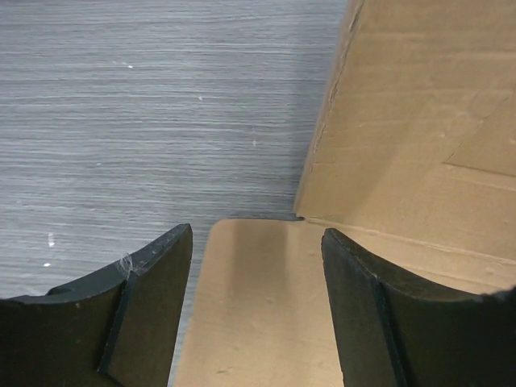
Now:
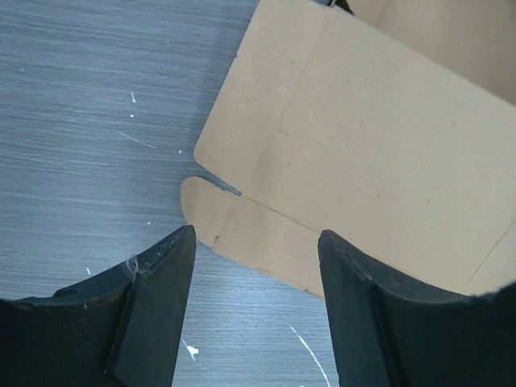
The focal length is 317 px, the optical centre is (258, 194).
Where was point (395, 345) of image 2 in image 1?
on the gripper
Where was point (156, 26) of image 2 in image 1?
[87, 146]
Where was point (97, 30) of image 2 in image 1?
[18, 158]
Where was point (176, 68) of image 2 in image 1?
[106, 198]
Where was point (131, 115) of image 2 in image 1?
[46, 264]
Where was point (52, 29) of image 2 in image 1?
out of view
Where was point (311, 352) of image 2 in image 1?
out of view
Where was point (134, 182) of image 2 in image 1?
hidden
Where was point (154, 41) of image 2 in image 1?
[82, 165]
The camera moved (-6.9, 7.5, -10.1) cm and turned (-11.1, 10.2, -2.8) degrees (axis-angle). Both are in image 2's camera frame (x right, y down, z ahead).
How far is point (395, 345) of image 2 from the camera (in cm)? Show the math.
Same point in image 1: it moves with the camera, so can't triangulate
Depth by eye ≈ 6.6 cm
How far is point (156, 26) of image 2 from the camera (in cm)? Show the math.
Same point in image 1: (87, 146)
Lens distortion: small
Without the rotation = (87, 146) rotated by (11.1, -10.2, 2.8) degrees = (-3, 58)
Parallax in x = -3 - 156 = -159 px
Pixels from centre = -3 - 258 = -261 px
Depth = (focal length · move right - pixels from centre · move ahead) / parallax = (317 · (-6.9) - (-261) · (-10.1)) / (-159) = (-2187.3 - 2636.1) / (-159) = -4823.4 / (-159) = 30.3 cm
